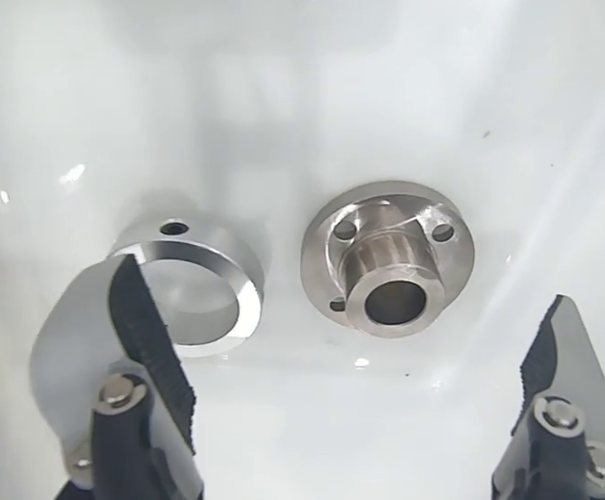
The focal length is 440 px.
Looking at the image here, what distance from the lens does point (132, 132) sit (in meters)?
0.122

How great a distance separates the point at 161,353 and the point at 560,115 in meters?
0.124

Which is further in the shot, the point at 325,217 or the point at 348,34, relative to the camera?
the point at 325,217

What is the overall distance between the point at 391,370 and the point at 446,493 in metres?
0.137

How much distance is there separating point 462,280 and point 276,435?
125 mm

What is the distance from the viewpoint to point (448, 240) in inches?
5.12

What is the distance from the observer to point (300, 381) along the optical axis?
18.3 centimetres

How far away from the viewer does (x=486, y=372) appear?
0.602 ft

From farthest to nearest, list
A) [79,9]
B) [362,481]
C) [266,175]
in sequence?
[362,481], [266,175], [79,9]

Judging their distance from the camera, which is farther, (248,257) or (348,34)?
(248,257)

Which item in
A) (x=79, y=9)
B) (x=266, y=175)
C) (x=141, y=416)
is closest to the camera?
(x=141, y=416)

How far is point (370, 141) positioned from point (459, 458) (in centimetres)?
19.4

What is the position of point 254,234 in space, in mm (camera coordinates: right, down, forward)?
(-15, -5, 140)

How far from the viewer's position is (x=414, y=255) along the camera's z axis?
0.121 meters

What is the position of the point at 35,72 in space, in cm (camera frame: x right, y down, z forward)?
(-6.5, -4.4, 11.3)

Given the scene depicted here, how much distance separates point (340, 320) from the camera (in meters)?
0.153

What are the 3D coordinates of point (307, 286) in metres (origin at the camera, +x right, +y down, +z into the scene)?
(0.002, 0.012, 0.145)

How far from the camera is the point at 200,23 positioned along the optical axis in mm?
106

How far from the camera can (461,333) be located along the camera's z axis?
0.554 ft

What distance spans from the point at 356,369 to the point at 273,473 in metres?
0.096

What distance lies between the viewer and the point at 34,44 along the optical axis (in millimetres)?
109

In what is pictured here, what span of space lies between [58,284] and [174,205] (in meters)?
0.054

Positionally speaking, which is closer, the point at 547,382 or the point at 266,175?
the point at 547,382
